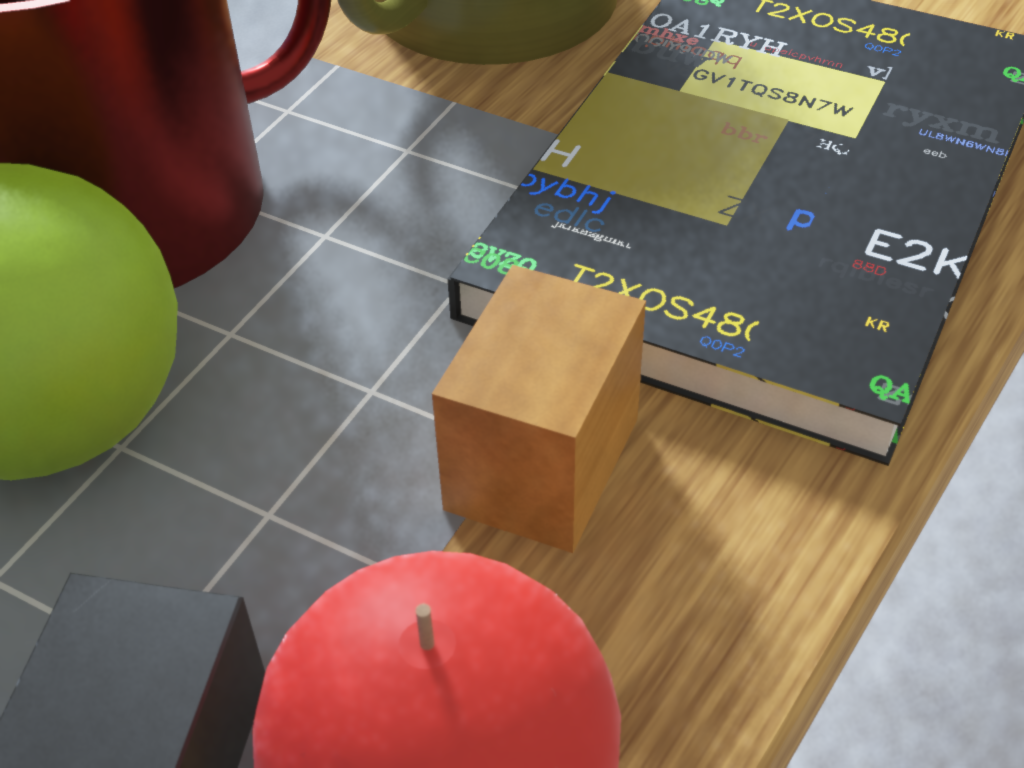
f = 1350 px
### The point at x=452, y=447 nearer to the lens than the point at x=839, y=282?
Yes

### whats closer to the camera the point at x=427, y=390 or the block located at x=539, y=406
The block located at x=539, y=406

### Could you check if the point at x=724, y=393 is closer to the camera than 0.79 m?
Yes

